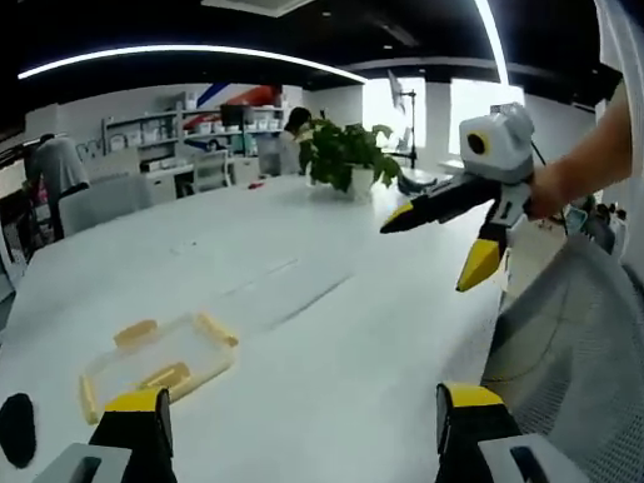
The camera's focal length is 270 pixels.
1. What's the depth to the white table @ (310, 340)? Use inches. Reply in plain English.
11.5in.
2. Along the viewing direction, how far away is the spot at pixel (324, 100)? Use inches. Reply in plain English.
That's 241.8in.
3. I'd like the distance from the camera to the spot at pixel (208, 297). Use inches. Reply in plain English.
Approximately 14.6in.
